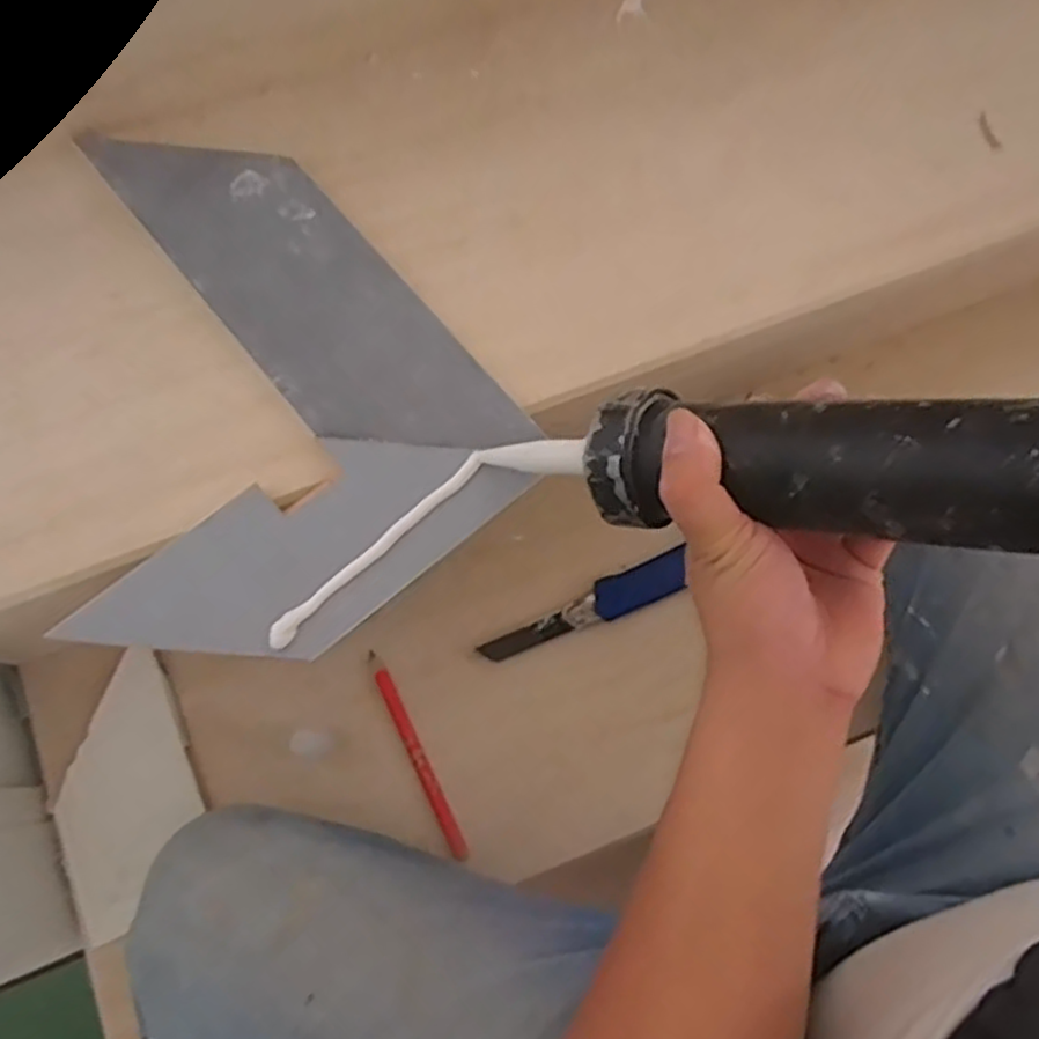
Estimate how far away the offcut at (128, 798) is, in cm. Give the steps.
Edges: (147, 649), (87, 946)
True span across the line of sight ~ 21.6 cm
Span in pixels = sqrt((147 - 87)**2 + (946 - 649)**2) = 303 px
Focal length ~ 830 px
Distance from the camera = focal length * true span / span in pixels = 830 * 21.6 / 303 = 59.2 cm
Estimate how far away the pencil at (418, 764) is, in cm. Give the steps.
Edges: (370, 650), (465, 860)
True span across the line of sight ~ 16.6 cm
Span in pixels = sqrt((465 - 370)**2 + (860 - 650)**2) = 230 px
Distance from the camera = focal length * true span / span in pixels = 830 * 16.6 / 230 = 59.9 cm
